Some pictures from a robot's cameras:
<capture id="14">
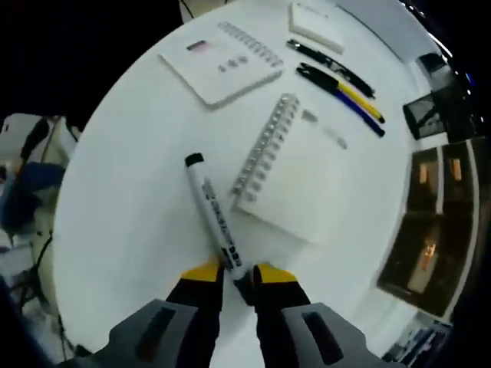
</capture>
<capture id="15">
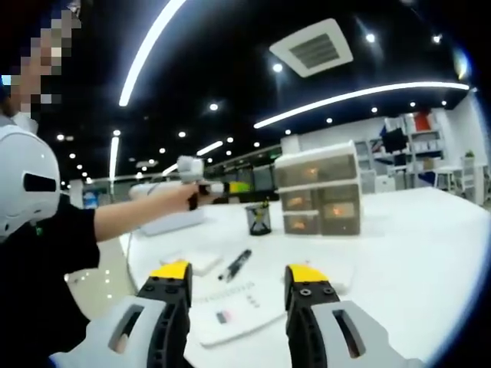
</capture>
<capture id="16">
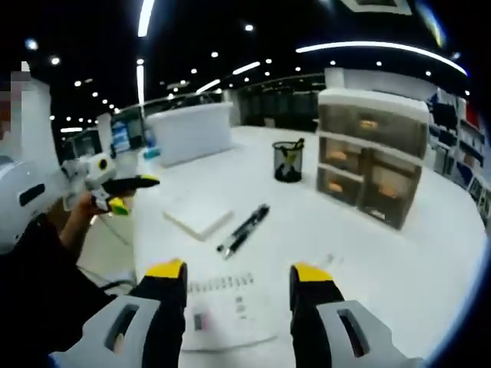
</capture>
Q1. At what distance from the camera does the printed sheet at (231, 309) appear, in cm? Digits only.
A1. 14.3

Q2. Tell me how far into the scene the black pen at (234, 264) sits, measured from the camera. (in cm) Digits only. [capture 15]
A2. 31.7

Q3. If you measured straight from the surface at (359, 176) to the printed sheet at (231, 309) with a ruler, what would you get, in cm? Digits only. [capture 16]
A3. 29.9

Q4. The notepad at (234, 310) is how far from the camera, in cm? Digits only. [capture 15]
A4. 16.6

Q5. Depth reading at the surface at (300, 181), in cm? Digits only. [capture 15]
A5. 40.7

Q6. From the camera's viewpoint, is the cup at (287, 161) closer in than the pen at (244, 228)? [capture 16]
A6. No.

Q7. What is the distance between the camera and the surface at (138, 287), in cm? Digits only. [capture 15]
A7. 23.3

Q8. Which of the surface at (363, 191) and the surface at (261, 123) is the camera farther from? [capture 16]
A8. surface at (261, 123)

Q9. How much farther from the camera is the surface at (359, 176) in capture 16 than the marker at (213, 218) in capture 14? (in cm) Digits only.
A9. 13.0

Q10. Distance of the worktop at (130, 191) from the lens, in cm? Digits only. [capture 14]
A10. 11.3

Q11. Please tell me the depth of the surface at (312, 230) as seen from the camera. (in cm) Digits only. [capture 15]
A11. 39.6

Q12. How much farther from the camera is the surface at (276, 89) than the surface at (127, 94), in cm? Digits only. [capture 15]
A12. 109.0

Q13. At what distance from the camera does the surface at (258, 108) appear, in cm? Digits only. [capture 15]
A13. 353.3

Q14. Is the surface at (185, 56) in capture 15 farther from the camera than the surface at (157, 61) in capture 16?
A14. No.

